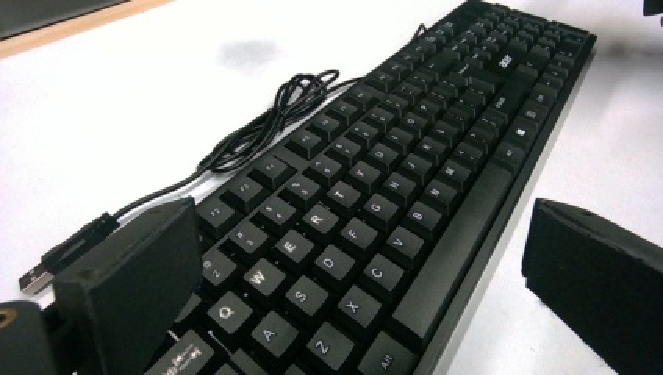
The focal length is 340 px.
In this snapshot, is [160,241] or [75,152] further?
[75,152]

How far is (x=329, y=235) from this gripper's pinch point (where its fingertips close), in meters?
0.049

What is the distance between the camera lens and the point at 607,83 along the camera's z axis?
285mm

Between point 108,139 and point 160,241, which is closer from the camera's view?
point 160,241

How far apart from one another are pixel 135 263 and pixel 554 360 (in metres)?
0.163

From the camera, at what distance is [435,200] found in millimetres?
174

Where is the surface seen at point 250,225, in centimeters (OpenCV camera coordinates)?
(-3.8, 1.8, 15.8)

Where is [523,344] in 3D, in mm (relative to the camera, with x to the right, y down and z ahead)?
(83, 68, 146)

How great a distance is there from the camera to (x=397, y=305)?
0.463 ft

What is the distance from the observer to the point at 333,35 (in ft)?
1.097

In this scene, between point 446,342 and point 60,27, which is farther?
point 60,27

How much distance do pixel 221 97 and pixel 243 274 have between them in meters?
0.164

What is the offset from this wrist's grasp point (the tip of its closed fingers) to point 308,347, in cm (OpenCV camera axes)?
(-1.8, 5.2, 1.2)

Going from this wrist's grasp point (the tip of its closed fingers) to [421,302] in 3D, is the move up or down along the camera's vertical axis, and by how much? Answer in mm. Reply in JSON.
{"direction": "down", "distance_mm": 40}

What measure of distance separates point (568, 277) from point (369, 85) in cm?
19.7

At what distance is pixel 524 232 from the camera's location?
18.5cm

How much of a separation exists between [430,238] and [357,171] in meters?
0.052

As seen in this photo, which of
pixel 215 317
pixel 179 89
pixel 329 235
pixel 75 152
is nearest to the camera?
pixel 215 317

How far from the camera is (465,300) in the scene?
145 millimetres

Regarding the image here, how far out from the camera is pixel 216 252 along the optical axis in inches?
5.87

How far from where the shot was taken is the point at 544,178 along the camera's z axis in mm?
212

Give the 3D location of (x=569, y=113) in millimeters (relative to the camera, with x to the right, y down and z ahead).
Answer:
(182, -57, 257)

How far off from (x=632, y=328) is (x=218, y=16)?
0.405 meters

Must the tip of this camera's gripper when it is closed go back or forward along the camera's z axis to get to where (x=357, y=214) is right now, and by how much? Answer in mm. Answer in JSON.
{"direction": "forward", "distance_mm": 58}

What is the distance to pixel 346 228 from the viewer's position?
0.160 m

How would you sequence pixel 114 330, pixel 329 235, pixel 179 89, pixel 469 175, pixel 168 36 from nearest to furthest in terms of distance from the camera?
pixel 114 330 < pixel 329 235 < pixel 469 175 < pixel 179 89 < pixel 168 36

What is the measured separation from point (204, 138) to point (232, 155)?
3.7cm
